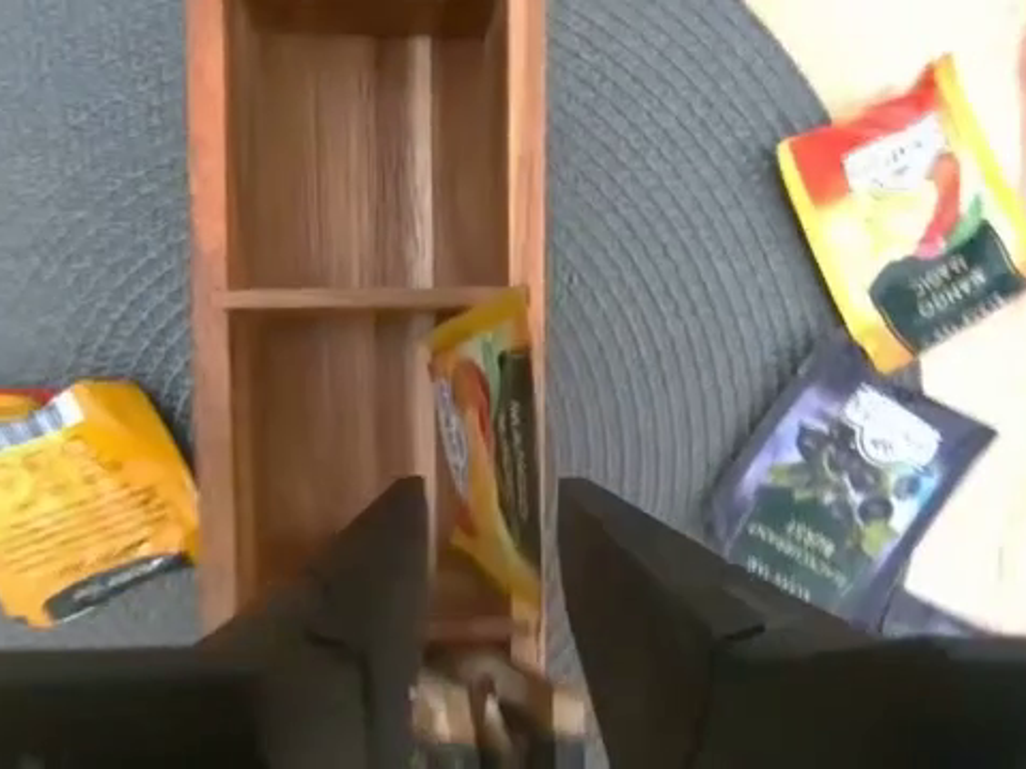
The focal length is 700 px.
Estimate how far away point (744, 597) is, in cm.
6.8
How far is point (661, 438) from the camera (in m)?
0.211
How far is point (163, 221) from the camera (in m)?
0.199
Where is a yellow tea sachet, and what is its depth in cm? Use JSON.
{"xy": [65, 479], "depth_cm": 18.3}
